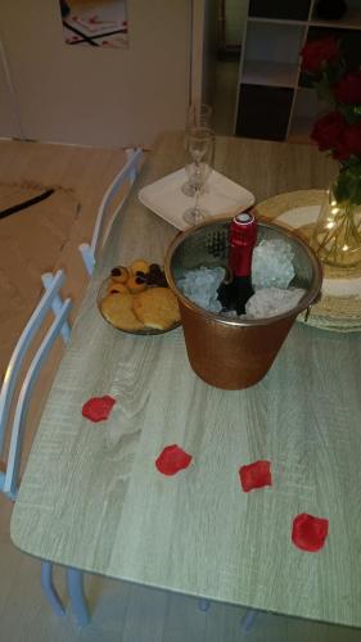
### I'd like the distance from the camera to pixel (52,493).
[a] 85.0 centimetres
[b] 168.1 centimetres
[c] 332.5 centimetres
a

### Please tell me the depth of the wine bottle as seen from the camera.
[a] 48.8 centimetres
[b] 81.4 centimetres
b

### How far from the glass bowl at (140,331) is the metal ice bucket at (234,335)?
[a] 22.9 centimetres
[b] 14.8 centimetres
a

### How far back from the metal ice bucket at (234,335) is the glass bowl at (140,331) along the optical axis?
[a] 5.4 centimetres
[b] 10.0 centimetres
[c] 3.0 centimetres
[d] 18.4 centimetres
d

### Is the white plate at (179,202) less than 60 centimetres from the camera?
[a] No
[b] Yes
a

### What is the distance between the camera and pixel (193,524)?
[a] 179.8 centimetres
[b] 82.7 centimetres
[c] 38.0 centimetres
b

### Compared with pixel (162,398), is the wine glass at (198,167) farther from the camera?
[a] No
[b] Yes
b

